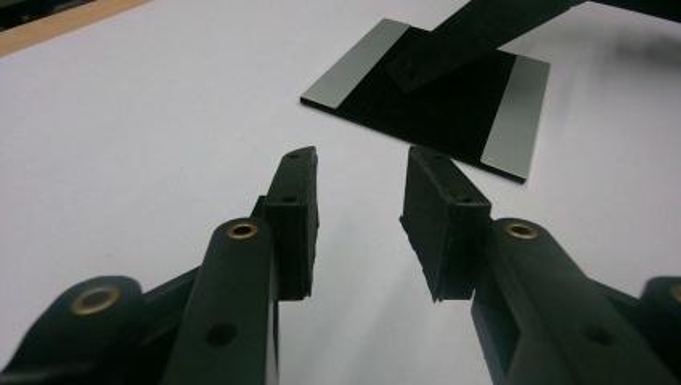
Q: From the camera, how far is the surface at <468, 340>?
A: 14.7 cm
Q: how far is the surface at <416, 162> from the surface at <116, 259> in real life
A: 14.7 cm
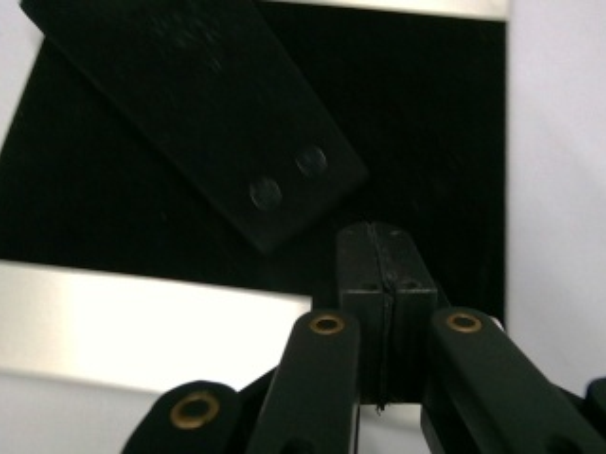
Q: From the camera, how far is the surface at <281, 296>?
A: 10.7 cm
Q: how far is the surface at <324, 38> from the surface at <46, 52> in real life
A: 10.0 cm
